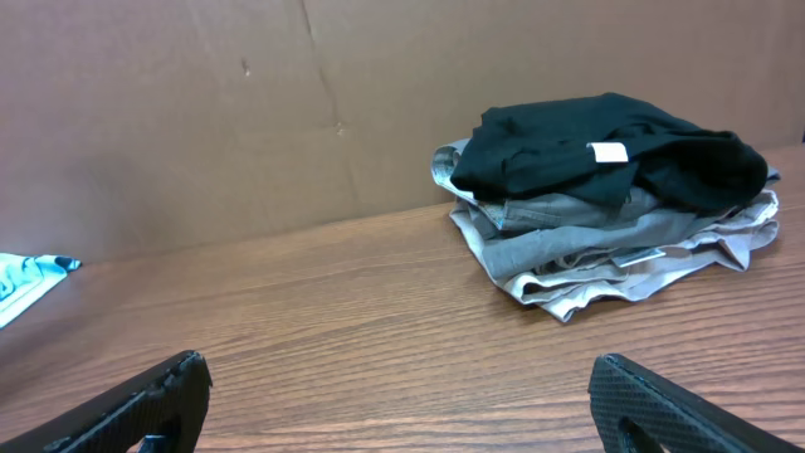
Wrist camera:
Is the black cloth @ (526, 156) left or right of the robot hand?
Right
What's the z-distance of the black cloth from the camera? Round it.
37 cm
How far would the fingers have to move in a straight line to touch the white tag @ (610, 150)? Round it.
33 cm
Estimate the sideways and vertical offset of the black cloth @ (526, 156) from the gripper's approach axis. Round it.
11 cm right / 3 cm down
